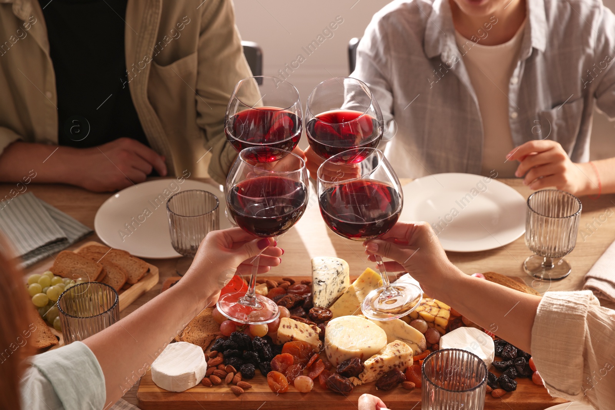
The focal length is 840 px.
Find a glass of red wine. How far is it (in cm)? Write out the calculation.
Pixel: (262, 218)
Edge pixels: (246, 322), (268, 147)
Apparent size = sqrt((268 - 246)^2 + (322 - 147)^2) = 176 px
Actual size ≈ 21.9 cm
Distance = focal length * actual size / apparent size = 840 * 21.9 / 176 = 104.5 cm
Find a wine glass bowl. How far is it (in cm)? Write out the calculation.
Pixel: (264, 117)
Edge pixels: (258, 76), (270, 161)
Apparent size = sqrt((270 - 258)^2 + (161 - 76)^2) = 86 px
Actual size ≈ 11.7 cm
Distance = focal length * actual size / apparent size = 840 * 11.7 / 86 = 114.3 cm
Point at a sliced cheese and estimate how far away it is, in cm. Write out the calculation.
Pixel: (352, 339)
Edge pixels: (324, 342), (386, 335)
Apparent size = sqrt((386 - 324)^2 + (342 - 335)^2) = 62 px
Actual size ≈ 8.4 cm
Distance = focal length * actual size / apparent size = 840 * 8.4 / 62 = 113.8 cm
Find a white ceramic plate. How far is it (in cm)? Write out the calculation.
Pixel: (143, 224)
Edge pixels: (97, 233), (222, 192)
Apparent size = sqrt((222 - 97)^2 + (233 - 192)^2) = 132 px
Actual size ≈ 22.7 cm
Distance = focal length * actual size / apparent size = 840 * 22.7 / 132 = 144.5 cm
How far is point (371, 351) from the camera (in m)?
1.13
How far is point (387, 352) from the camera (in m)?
1.13
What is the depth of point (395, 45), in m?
1.79
